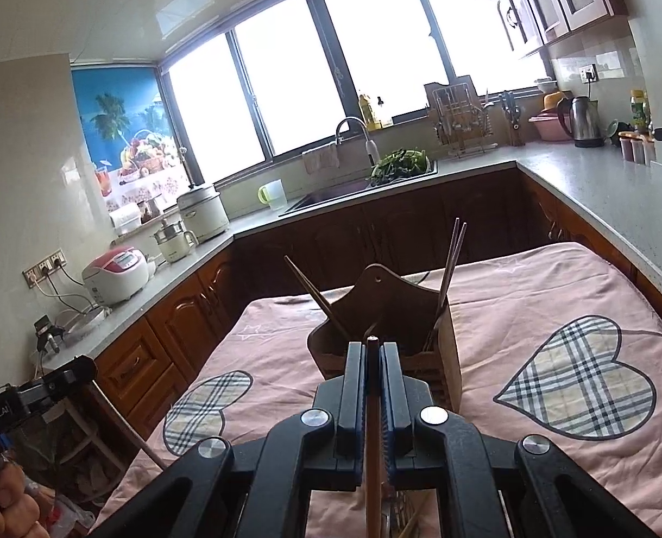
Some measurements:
1. Tell which is farther away: pixel (442,213) or pixel (265,464). Tell me briefly.
Probably pixel (442,213).
2. Tell which is farther away: pixel (226,204) or pixel (325,151). Tell me briefly.
Probably pixel (226,204).
3. Estimate the camera's range to pixel (414,14). Report lengths in m. Tell me briefly.
1.61 meters, roughly.
4. Range to pixel (120,148) in m? Tell me briefly.
Roughly 1.81 meters.
5. Depth estimate for pixel (99,125), please. Report lengths in m. Tell me briefly.
Approximately 1.63 meters.
6. How far is pixel (265,464) from pixel (99,125) in m? Tell me briefly.
Somewhere around 2.37 meters.
